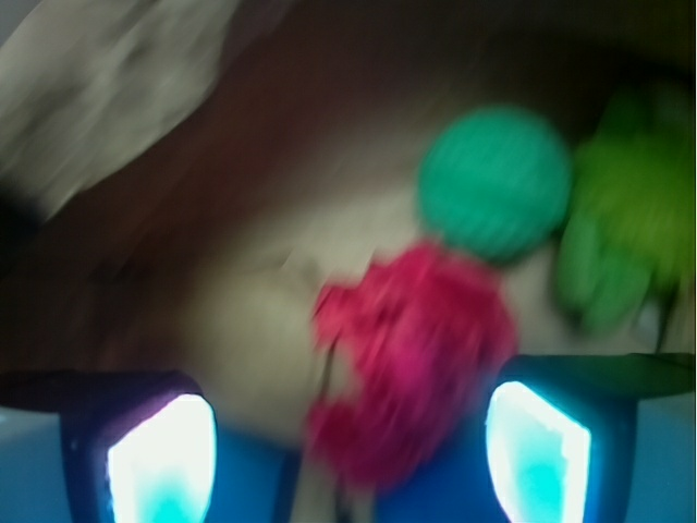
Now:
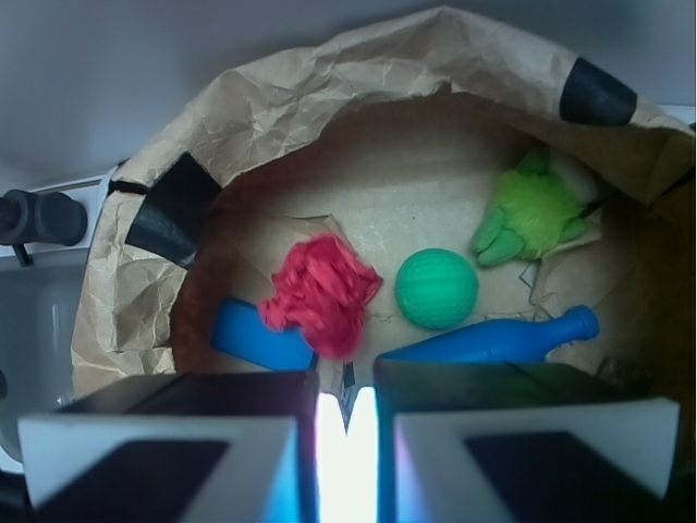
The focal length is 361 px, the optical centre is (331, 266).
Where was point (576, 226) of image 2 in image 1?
out of view
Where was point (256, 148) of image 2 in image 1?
[98, 136]
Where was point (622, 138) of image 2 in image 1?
out of view
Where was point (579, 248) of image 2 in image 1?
out of view
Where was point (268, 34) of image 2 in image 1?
out of view
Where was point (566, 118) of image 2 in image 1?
moved
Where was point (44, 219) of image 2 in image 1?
out of view
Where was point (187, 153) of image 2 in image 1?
out of view
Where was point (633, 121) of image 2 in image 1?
moved
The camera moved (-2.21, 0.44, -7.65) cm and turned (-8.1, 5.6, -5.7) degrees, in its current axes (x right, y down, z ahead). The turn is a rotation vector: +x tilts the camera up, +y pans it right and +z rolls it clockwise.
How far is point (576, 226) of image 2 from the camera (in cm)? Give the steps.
In image 1: out of view, so can't triangulate
Depth by eye ≈ 15.6 cm
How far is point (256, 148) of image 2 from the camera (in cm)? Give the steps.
In image 1: (98, 136)
Lens distortion: too large to triangulate
Depth by eye ≈ 13.8 cm
